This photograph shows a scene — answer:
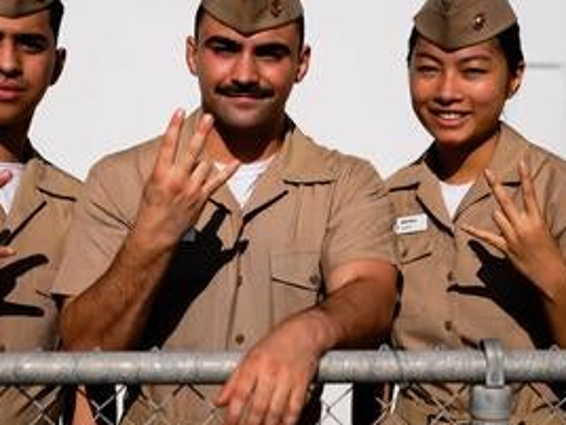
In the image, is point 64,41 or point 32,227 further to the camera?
point 64,41

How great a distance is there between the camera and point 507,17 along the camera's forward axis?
2978mm

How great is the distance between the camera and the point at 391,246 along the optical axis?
2.80 m

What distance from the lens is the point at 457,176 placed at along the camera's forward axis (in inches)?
121

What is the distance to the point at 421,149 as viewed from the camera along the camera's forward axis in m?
5.21

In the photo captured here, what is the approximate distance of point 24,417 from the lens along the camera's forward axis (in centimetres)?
278

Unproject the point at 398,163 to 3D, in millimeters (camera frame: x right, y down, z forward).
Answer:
(494, -209, 5232)

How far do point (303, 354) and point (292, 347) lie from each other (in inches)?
0.9

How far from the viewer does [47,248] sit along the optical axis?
2.86 m

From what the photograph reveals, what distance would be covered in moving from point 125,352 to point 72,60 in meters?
2.99

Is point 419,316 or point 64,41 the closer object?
point 419,316

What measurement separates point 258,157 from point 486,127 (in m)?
0.57

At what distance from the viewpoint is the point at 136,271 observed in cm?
247

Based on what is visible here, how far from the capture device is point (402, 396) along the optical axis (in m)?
2.99

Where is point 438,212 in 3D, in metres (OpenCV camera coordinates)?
(0.38, 0.00, 2.99)

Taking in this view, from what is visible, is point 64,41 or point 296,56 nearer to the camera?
point 296,56

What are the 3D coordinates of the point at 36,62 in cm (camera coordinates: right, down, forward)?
(-59, -36, 291)

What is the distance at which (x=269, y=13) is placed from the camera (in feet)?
9.21

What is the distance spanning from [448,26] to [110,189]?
2.98 feet

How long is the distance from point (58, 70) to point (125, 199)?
47 centimetres

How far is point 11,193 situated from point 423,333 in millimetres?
1053
